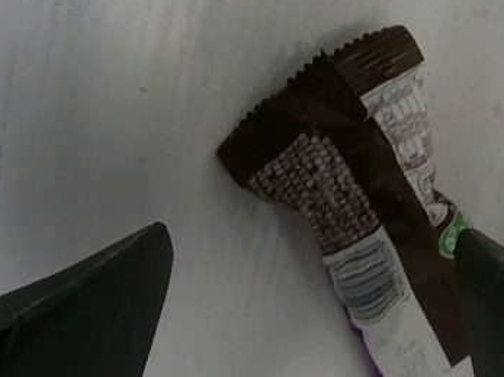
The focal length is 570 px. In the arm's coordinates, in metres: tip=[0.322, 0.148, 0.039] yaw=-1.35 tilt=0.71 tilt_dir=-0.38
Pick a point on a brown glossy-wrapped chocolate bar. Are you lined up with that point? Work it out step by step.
Brown glossy-wrapped chocolate bar: pixel (356, 213)
Going straight down, the gripper lands at: (310, 239)
Gap right in the picture ≈ 0.010 m
Gap up in the picture ≈ 0.009 m
Picture right, in the arm's axes = (cos(yaw), sin(yaw)) = (cos(-1.35), sin(-1.35)) = (0.219, -0.976)
Picture up, in the arm's axes = (-sin(yaw), cos(yaw)) = (0.976, 0.219)
Move = gap right × picture right + gap up × picture up = 0.010 × (0.219, -0.976) + 0.009 × (0.976, 0.219) = (0.011, -0.008) m
Goal = tip + move = (0.322, 0.148) + (0.011, -0.008) = (0.333, 0.140) m
Distance to move = √(0.011² + (-0.008)²) = 0.014 m
Lined up (within 0.02 m)? 0.014 < 0.02, so yes
